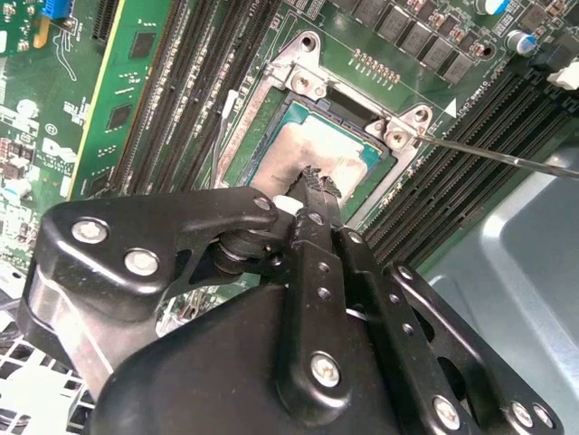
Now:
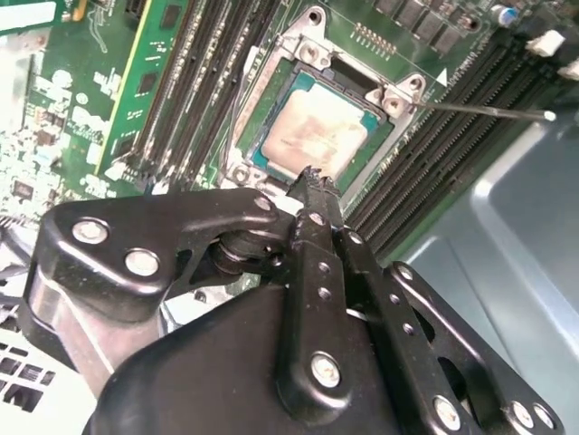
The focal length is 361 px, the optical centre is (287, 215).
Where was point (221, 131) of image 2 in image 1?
[205, 166]
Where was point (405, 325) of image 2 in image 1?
on the gripper
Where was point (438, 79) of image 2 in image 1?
[446, 110]
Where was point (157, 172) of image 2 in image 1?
hidden
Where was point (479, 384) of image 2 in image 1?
on the gripper
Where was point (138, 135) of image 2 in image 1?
[114, 169]
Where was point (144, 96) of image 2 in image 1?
[116, 131]
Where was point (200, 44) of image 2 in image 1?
[179, 73]
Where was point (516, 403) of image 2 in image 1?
on the gripper
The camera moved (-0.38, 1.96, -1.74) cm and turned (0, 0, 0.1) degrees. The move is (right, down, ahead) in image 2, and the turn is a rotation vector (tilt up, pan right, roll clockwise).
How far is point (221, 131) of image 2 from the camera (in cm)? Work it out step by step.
In image 1: (205, 166)
Lens distortion: small
Corrected for the turn = (205, 166) rotated by (0, 0, -0.1) degrees = (205, 166)
Shift in y = 166 - 131 = 35 px
Pixels from centre = 166 - 215 = -49 px
Depth = (focal length * move down - pixels from centre * move ahead) / shift = (361 * 1.96 - (-49) * (-1.74)) / 35 = (707.56 - 85.26) / 35 = 622.3 / 35 = 17.8 cm
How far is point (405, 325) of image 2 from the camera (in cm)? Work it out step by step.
In image 1: it moves with the camera, so can't triangulate
Depth by eye: about 8.6 cm
